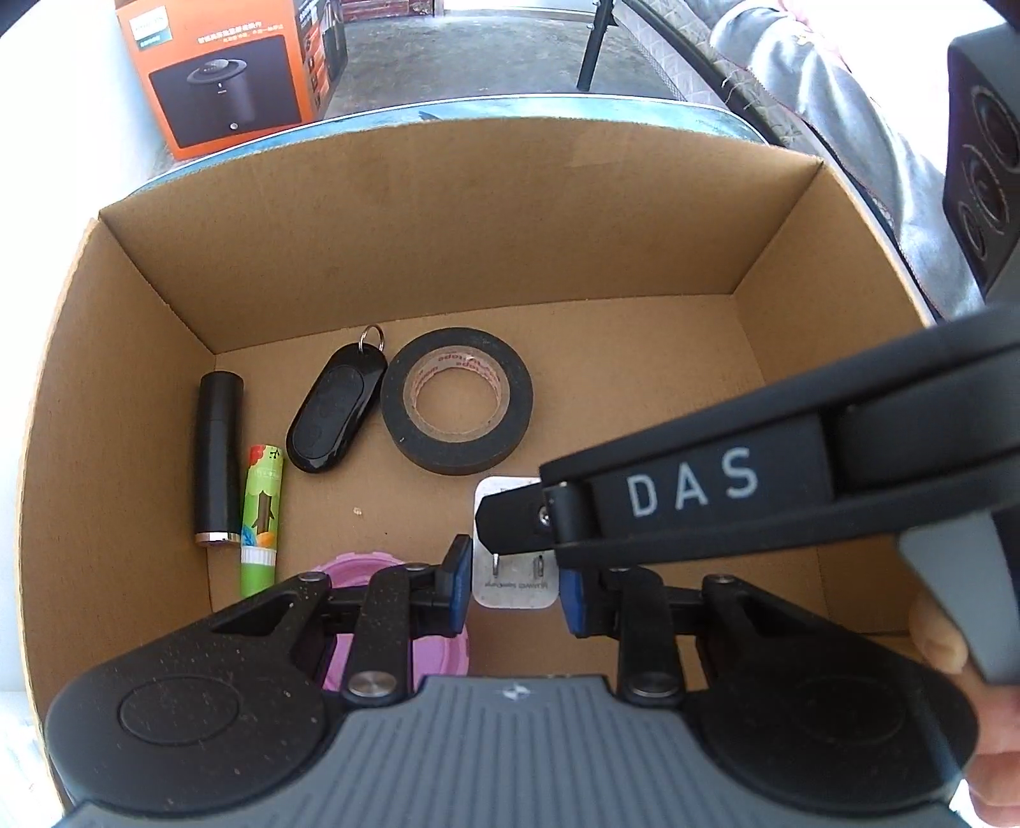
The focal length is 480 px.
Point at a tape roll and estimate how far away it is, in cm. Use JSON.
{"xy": [444, 452], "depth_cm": 19.6}
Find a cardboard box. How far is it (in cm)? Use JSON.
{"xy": [228, 73], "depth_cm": 68.7}
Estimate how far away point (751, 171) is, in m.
0.167
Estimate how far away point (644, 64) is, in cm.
117.8
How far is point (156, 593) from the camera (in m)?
0.127
